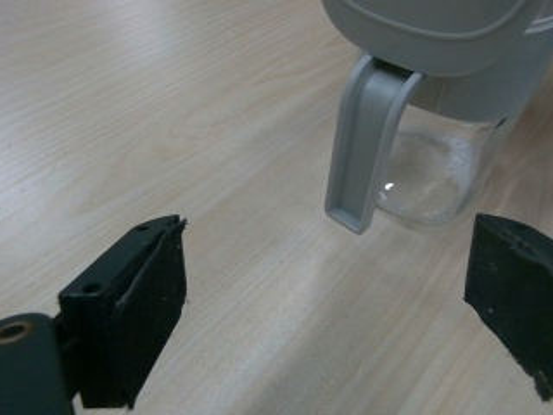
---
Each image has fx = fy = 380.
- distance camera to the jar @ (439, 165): 22.7 cm
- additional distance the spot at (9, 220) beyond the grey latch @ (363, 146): 6.9 cm
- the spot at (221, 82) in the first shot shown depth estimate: 29.7 cm
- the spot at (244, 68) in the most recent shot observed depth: 31.1 cm
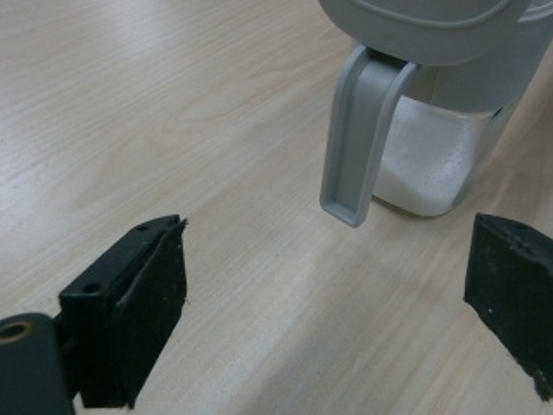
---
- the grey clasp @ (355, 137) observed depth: 14.0 cm
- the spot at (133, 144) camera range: 24.4 cm
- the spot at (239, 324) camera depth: 16.4 cm
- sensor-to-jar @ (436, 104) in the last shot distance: 13.9 cm
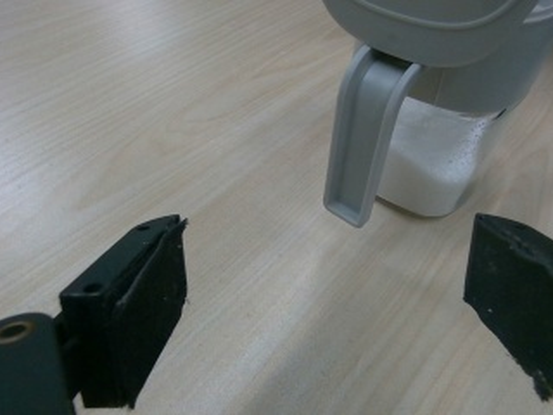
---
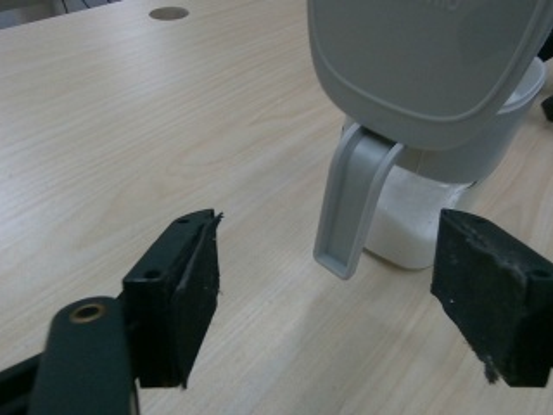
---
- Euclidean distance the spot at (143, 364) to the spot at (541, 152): 33.4 cm
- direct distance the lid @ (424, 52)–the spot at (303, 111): 21.7 cm
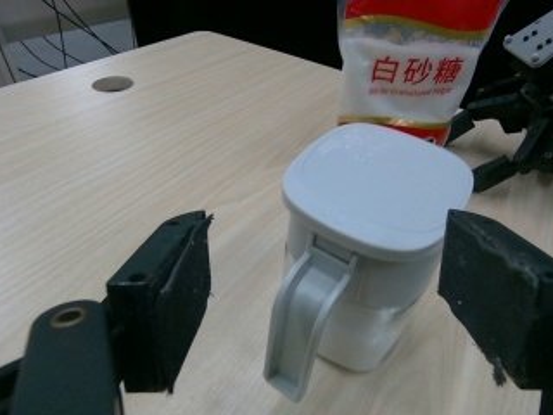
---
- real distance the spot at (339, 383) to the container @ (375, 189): 11.9 cm
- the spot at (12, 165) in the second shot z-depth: 23.5 cm
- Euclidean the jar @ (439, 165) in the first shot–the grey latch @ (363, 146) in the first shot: 11.0 cm
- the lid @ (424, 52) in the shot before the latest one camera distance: 11.3 cm
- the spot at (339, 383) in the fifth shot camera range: 21.0 cm
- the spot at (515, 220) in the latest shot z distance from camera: 32.5 cm
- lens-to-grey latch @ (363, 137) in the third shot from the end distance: 13.9 cm
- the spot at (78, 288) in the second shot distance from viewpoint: 6.6 cm
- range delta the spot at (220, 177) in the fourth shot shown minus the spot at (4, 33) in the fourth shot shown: -15.7 cm
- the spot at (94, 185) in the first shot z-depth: 22.5 cm
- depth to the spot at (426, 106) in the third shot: 15.3 cm
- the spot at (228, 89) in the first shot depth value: 29.0 cm
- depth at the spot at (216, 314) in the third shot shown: 16.8 cm
